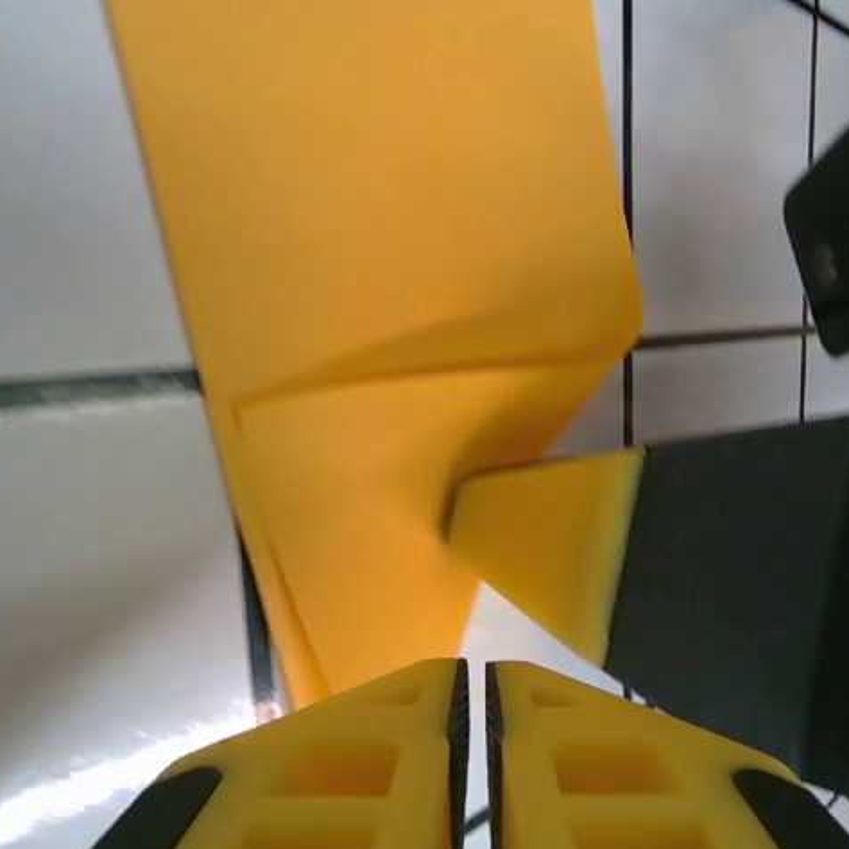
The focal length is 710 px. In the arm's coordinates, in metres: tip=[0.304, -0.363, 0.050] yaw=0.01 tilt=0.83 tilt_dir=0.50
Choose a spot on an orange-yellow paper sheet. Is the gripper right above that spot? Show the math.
Orange-yellow paper sheet: pixel (385, 180)
Spot straight below the gripper: (318, 616)
Error right in the picture: about 0.015 m
Error up in the picture: about 0.075 m
Picture right, in the arm's axes = (cos(yaw), sin(yaw)) = (cos(0.01), sin(0.01)) = (1.000, 0.010)
Picture up, in the arm's axes = (-sin(yaw), cos(yaw)) = (-0.010, 1.000)
Move = error right * picture right + error up * picture up = 0.015 * (1.000, 0.010) + 0.075 * (-0.010, 1.000) = (0.014, 0.075) m
Goal = tip + move = (0.304, -0.363) + (0.014, 0.075) = (0.318, -0.288) m
Distance to move = sqrt(0.014^2 + 0.075^2) = 0.076 m
Lined up (within 0.02 m)? 0.076 >= 0.02, so no
